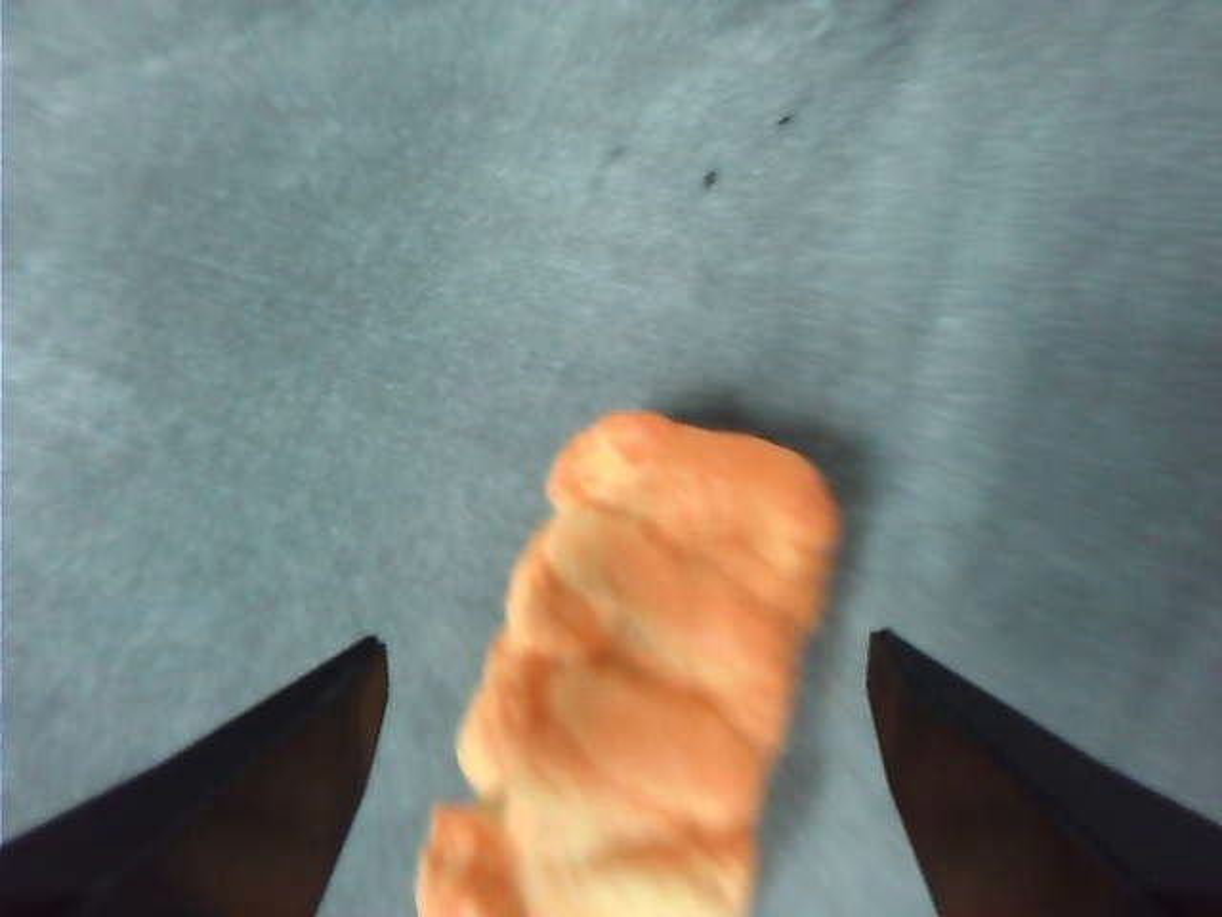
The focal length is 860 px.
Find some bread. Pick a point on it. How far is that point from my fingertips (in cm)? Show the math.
Where the fingertips would meet: at (633, 662), depth: about 12.3 cm
Bread: at (640, 660), depth: about 15.0 cm
Ahead = object depth - fingertip depth = 15.0 - 12.3 = 2.7 cm
Right of the fingertips: about 0.2 cm
Down from the fingertips: about 0.6 cm
Total distance = sqrt(ahead^2 + right^2 + down^2) = sqrt(2.7^2 + 0.2^2 + 0.6^2) = 2.8 cm
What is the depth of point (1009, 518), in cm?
17.8
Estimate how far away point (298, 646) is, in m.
0.200
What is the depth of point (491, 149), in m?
0.215
